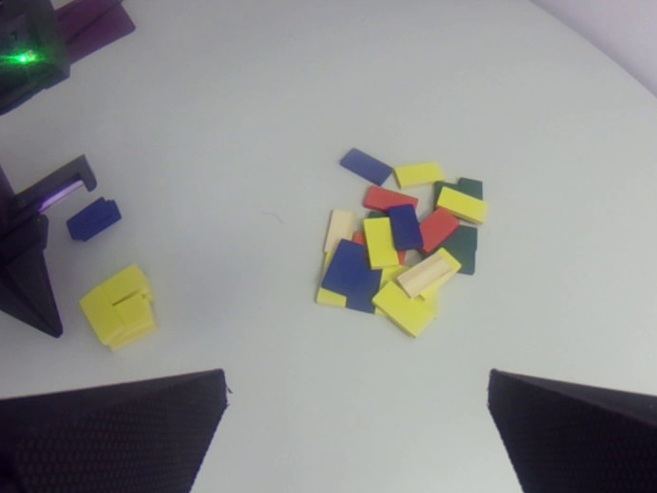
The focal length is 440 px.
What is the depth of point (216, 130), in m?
0.39
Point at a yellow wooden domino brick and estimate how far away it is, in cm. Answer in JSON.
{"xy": [469, 207], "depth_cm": 34.9}
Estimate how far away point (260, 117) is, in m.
0.40
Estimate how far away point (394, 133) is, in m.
0.40
